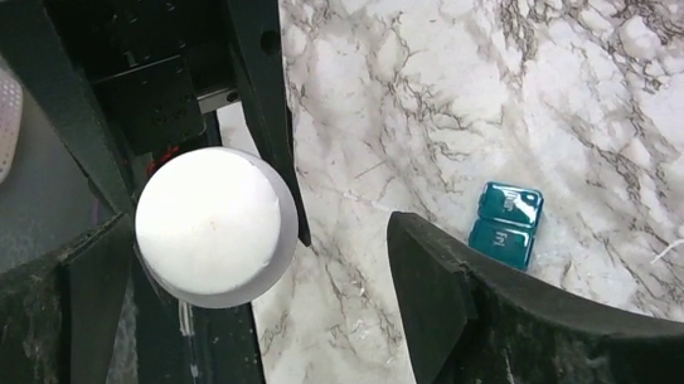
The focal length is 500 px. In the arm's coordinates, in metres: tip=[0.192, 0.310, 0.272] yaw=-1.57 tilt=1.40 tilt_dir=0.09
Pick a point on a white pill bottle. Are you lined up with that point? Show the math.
White pill bottle: pixel (214, 213)
Where the gripper would land if it went straight down: (260, 220)
Error right in the picture ≈ -0.002 m
Error up in the picture ≈ -0.004 m
Picture right, in the arm's axes = (cos(yaw), sin(yaw)) = (cos(-1.57), sin(-1.57)) = (0.001, -1.000)
Picture up, in the arm's axes = (-sin(yaw), cos(yaw)) = (1.000, 0.001)
Move = error right · picture right + error up · picture up = -0.002 · (0.001, -1.000) + (-0.004) · (1.000, 0.001) = (-0.004, 0.002) m
New position = tip + move = (0.192, 0.310) + (-0.004, 0.002) = (0.188, 0.312) m
Distance to move = √((-0.004)² + 0.002²) = 0.004 m
Lined up (within 0.02 m)? 0.004 < 0.02, so yes
